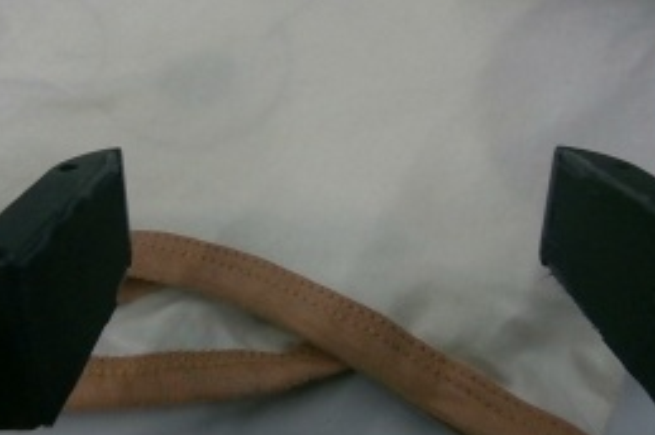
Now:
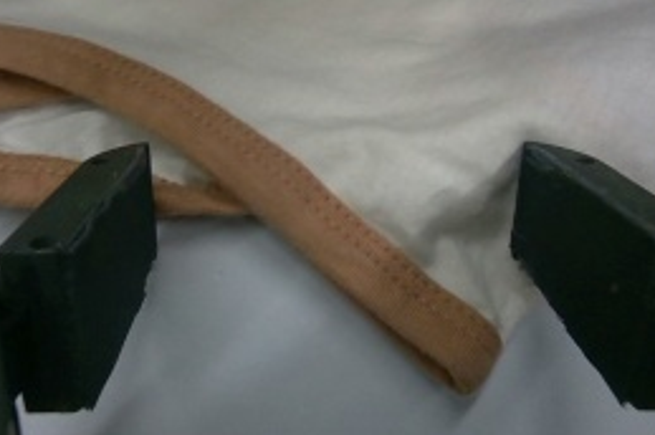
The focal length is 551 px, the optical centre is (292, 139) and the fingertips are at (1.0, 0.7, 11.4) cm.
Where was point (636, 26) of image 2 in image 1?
[621, 118]
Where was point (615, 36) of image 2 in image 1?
[607, 132]
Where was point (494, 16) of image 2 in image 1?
[501, 136]
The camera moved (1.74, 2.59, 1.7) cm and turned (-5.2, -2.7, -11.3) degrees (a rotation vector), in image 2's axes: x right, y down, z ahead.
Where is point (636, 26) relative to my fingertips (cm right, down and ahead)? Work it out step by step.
Match in image 1: (621, 118)
Lens distortion: small
With the camera's turn undone = (621, 118) rotated by (5.2, 2.7, 11.3) degrees = (661, 136)
Shift in y = 136 − 26 = 110 px
Pixels from centre = 136 − 139 = -3 px
Depth = (focal length × move down − pixels from centre × move ahead) / shift = (551 × 2.59 − (-3) × 1.7) / 110 = (1427.09 − (-5.1)) / 110 = 1432.19 / 110 = 13.0 cm
Right of the camera = (x − centre x) × depth / focal length = (636 − 292) × 13.0 / 551 = 8.1 cm
Down from the camera = (y − centre y) × depth / focal length = (26 − 139) × 13.0 / 551 = -2.7 cm
Offset = (right, down, depth) − fingertips = (8.1, -2.7, 13.0) − (1.0, 0.7, 11.4) = (7.1, -3.4, 1.6) cm
Is that point where the fingertips would close? no
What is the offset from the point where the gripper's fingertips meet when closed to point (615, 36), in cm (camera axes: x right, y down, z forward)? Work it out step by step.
Match in image 1: (607, 132)
Lens distortion: small
With the camera's turn undone = (607, 132) rotated by (5.2, 2.7, 11.3) degrees = (642, 148)
Shift in y = 148 − 36 = 112 px
Pixels from centre = 148 − 139 = 9 px
Depth = (focal length × move down − pixels from centre × move ahead) / shift = (551 × 2.59 − 9 × 1.7) / 112 = (1427.09 − 15.3) / 112 = 1411.79 / 112 = 12.6 cm
Right of the camera = (x − centre x) × depth / focal length = (615 − 292) × 12.6 / 551 = 7.4 cm
Down from the camera = (y − centre y) × depth / focal length = (36 − 139) × 12.6 / 551 = -2.4 cm
Offset = (right, down, depth) − fingertips = (7.4, -2.4, 12.6) − (1.0, 0.7, 11.4) = (6.4, -3.1, 1.2) cm
Is that point where the fingertips would close? no
